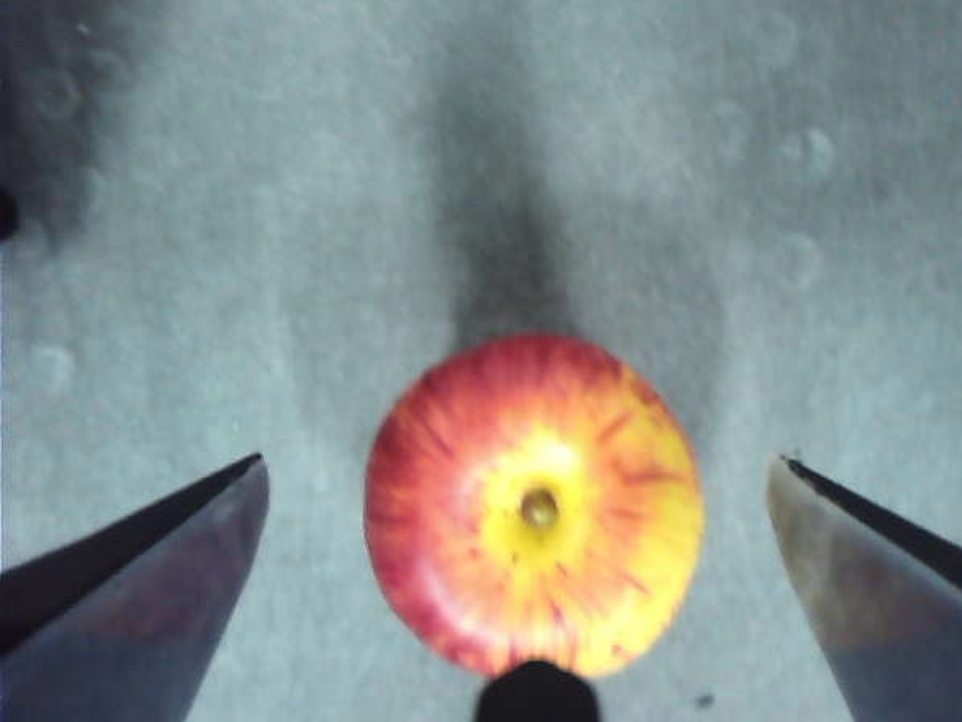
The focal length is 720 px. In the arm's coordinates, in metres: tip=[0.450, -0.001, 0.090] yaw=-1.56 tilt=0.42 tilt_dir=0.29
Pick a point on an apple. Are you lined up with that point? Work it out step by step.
Apple: at (533, 505)
Where the gripper would land: (533, 465)
Offset right in the image ≈ 0.000 m
Offset up in the image ≈ -0.008 m
Image right, in the arm's axes = (cos(yaw), sin(yaw)) = (cos(-1.56), sin(-1.56)) = (0.011, -1.000)
Image up, in the arm's axes = (-sin(yaw), cos(yaw)) = (1.000, 0.011)
Move = offset right × image right + offset up × image up = 0.000 × (0.011, -1.000) + (-0.008) × (1.000, 0.011) = (-0.008, 0.000) m
Goal = tip + move = (0.450, -0.001) + (-0.008, 0.000) = (0.442, -0.001) m
Distance to move = √((-0.008)² + 0.000²) = 0.008 m
Lined up (within 0.02 m)? 0.008 < 0.02, so yes
